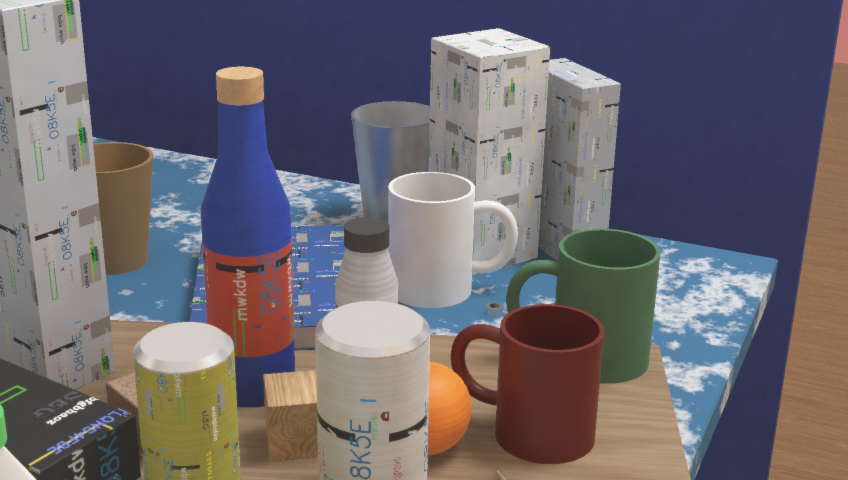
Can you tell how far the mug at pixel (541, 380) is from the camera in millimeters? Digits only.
757
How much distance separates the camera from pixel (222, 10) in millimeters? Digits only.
1375
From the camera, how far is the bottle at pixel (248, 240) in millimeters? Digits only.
788
